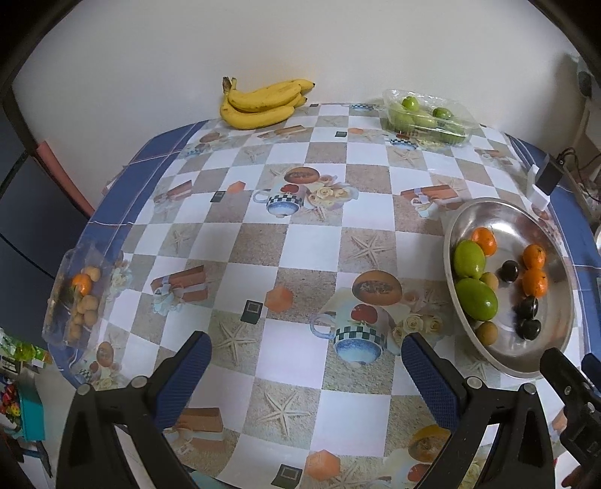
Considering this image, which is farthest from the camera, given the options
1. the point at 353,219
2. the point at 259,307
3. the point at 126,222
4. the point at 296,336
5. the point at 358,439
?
the point at 126,222

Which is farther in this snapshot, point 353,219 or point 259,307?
point 353,219

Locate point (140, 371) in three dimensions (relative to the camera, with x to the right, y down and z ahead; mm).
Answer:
(-211, 138, 218)

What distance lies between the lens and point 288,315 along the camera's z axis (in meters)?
0.234

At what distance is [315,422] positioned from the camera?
178 millimetres

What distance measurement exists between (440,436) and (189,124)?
2.806 ft

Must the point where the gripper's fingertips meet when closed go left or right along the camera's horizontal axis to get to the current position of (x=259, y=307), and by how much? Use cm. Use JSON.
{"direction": "left", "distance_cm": 4.8}

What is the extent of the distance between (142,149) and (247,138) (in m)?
0.436

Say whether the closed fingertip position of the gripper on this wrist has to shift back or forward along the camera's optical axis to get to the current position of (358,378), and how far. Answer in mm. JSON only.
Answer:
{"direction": "forward", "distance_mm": 64}

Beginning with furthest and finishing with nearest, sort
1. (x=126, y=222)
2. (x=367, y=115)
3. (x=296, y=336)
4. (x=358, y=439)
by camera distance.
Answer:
(x=367, y=115) > (x=126, y=222) > (x=296, y=336) > (x=358, y=439)

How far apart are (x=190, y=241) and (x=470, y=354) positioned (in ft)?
1.255

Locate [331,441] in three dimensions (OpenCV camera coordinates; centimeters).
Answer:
(2.5, 16.1, 16.5)

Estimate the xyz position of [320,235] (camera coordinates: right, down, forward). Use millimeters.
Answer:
(20, -35, 277)

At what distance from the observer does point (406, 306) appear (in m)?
0.221

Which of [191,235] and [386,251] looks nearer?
[386,251]

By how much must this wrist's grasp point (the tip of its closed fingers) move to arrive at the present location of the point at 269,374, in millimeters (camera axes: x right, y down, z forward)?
(-34, 73, 77)

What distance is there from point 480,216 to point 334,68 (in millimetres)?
439

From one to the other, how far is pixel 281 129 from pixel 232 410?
0.482 meters

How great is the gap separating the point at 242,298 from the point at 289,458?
0.178 meters

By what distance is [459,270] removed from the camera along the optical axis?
208mm

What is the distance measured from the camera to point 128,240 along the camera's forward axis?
1.093 ft

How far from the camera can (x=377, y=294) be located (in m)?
0.233

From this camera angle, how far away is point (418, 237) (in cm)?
25.7

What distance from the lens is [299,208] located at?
0.302 metres

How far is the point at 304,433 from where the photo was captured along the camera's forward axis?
172 millimetres

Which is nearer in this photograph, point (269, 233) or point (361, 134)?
point (269, 233)

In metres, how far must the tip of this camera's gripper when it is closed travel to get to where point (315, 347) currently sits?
0.096
